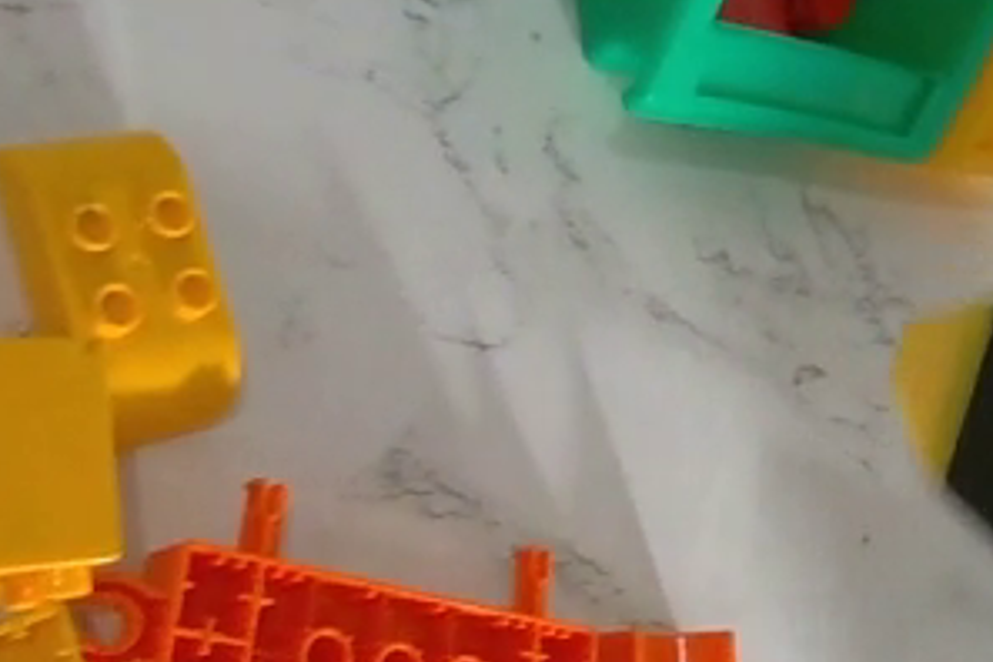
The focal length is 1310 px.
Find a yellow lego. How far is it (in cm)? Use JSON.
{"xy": [101, 215], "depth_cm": 24.6}
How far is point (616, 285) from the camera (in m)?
0.35
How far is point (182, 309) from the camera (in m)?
0.25
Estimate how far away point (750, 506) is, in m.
0.35
